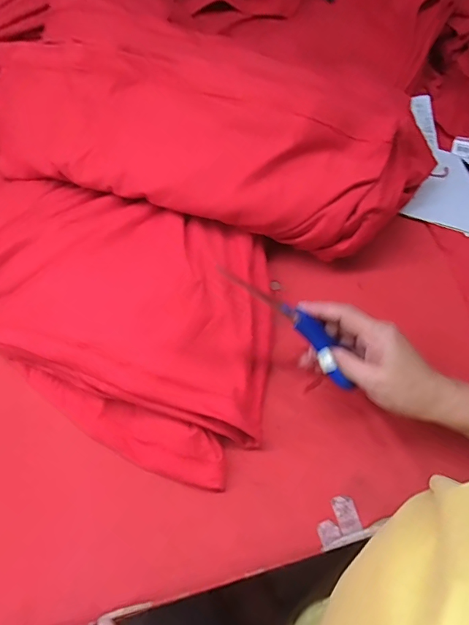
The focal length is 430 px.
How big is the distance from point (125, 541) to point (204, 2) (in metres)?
0.69

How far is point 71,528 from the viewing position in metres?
0.41

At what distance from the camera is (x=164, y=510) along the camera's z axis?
0.40 m

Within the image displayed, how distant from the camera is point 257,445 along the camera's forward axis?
417 mm

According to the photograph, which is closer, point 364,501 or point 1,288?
point 364,501

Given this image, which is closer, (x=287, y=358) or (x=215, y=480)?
(x=215, y=480)

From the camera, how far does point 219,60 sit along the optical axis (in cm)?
44.5

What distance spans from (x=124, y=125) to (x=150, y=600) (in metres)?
0.46

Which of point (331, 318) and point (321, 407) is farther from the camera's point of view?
point (321, 407)

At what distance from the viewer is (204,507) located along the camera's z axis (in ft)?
1.31

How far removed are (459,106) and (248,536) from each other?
62.2cm

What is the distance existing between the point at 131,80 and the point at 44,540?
0.46 meters

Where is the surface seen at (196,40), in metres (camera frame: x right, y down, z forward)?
(-0.042, -0.304, 0.471)

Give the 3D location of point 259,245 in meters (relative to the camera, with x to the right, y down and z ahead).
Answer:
(0.028, -0.076, 0.486)

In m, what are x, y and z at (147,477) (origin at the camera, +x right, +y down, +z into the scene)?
(-0.082, 0.155, 0.412)

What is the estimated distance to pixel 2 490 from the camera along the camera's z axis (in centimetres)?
42.5

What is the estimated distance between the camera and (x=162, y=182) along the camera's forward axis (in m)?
0.45

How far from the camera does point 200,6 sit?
604 millimetres

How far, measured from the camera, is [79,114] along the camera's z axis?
18.62 inches

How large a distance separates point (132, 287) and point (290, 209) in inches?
7.05

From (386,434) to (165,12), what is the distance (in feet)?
1.85
